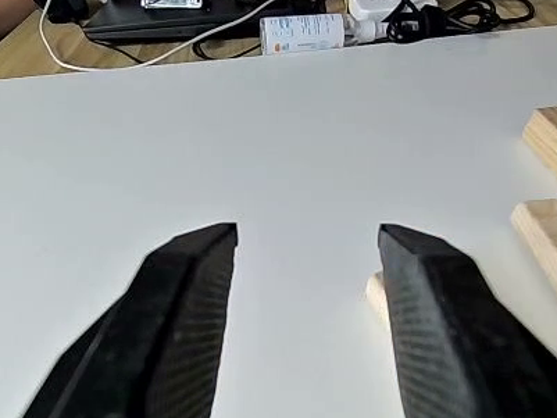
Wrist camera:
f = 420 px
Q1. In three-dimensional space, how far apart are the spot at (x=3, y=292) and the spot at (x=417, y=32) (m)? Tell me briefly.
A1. distance from the spot at (x=3, y=292) to the spot at (x=417, y=32) is roughly 0.430 m

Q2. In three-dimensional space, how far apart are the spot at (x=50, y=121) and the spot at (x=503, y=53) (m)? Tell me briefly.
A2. distance from the spot at (x=50, y=121) to the spot at (x=503, y=53) is roughly 0.427 m

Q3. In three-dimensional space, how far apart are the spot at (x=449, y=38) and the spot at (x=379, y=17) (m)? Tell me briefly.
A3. distance from the spot at (x=449, y=38) to the spot at (x=379, y=17) is roughly 0.079 m

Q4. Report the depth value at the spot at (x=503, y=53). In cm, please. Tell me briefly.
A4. In camera coordinates, the spot at (x=503, y=53) has a depth of 40.4 cm.

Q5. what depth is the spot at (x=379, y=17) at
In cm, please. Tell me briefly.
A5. Looking through the camera, the spot at (x=379, y=17) is about 46.4 cm away.

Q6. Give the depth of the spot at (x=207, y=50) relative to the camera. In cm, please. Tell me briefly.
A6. In camera coordinates, the spot at (x=207, y=50) has a depth of 48.4 cm.

